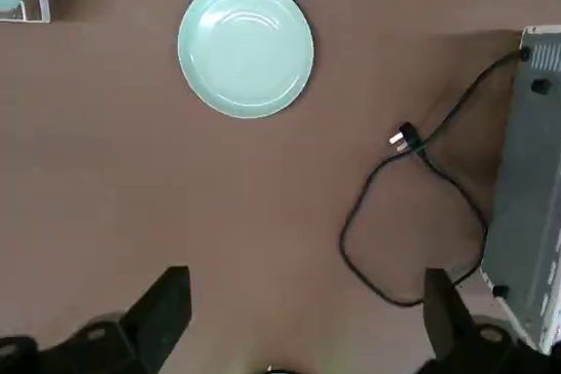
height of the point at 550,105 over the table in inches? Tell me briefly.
The point at 550,105 is 4.8 inches above the table.
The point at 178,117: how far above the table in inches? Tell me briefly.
The point at 178,117 is 0.0 inches above the table.
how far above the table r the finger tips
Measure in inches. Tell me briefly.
To bring its tips level with the table, the hand must descend 17.0 inches.
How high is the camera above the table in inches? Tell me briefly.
The camera is 22.5 inches above the table.
